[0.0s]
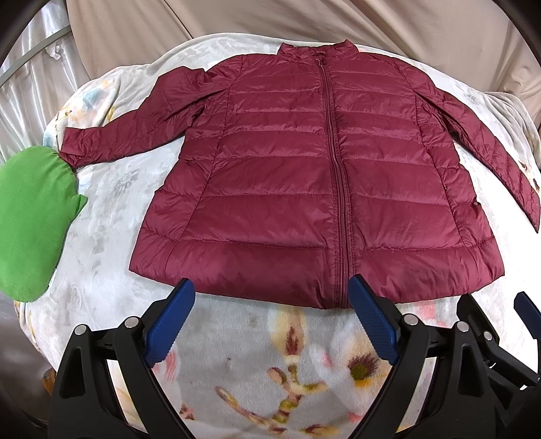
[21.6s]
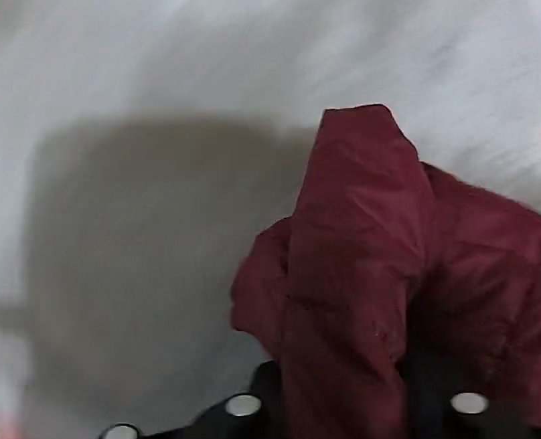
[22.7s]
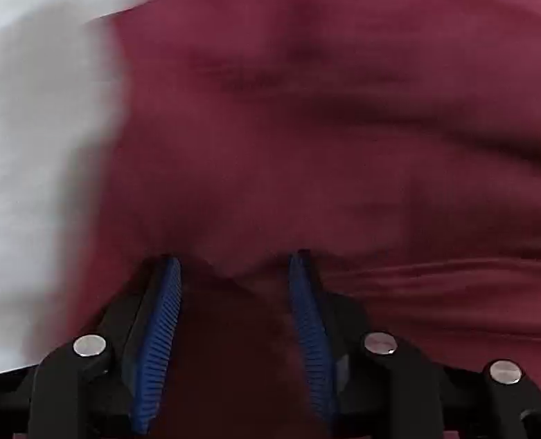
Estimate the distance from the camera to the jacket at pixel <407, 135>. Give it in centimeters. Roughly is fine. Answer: 14 cm
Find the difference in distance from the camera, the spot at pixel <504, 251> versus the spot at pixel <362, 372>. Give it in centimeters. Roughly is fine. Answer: 6 cm
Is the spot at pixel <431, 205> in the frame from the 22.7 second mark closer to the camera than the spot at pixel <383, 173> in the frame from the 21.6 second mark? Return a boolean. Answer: false
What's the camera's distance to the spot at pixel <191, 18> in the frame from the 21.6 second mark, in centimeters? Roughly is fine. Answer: 15 cm
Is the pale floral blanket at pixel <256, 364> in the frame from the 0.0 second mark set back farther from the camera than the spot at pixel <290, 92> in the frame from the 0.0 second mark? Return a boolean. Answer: false
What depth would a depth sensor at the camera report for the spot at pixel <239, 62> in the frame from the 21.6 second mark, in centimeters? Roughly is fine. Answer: 15 cm
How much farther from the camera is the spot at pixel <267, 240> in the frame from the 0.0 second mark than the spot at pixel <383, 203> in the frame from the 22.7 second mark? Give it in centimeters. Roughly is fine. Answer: 8 cm
